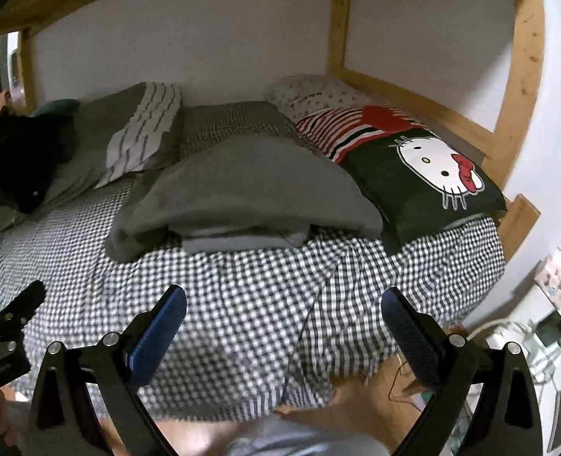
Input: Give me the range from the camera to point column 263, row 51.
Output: 102.9 cm.
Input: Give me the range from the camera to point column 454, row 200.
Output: 43.9 cm.
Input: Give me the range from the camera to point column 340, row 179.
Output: 47.4 cm.
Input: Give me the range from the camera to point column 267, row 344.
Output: 34.4 cm.
